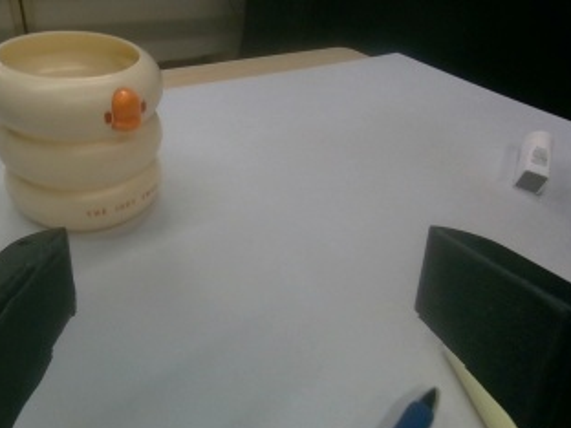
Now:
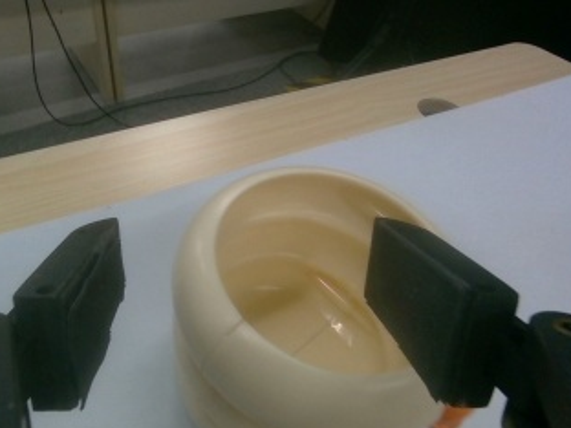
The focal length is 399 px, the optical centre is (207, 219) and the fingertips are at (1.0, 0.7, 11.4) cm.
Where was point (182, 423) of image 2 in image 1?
[10, 218]
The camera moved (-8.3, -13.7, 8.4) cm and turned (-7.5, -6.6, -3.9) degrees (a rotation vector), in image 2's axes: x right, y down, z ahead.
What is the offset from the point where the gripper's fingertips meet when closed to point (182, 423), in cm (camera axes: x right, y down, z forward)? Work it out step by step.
In image 1: (10, 218)
Lens distortion: small
Without the rotation = (10, 218) rotated by (7.5, 6.6, 3.9) degrees = (65, 155)
Shift in y = 155 - 423 = -268 px
Pixels from centre = 155 - 219 = -64 px
Depth = (focal length · move down - pixels from centre · move ahead) / shift = (399 · (-13.7) - (-64) · 8.4) / (-268) = (-5466.3 - (-537.6)) / (-268) = -4928.7 / (-268) = 18.4 cm
Right of the camera = (x - centre x) · depth / focal length = (182 - 207) · 18.4 / 399 = -1.2 cm
Down from the camera = (y - centre y) · depth / focal length = (423 - 219) · 18.4 / 399 = 9.4 cm
From the fingertips = (right, down, depth) - fingertips = (-1.2, 9.4, 18.4) - (1.0, 0.7, 11.4) = (-2.2, 8.7, 7.0) cm
Between the fingers? no
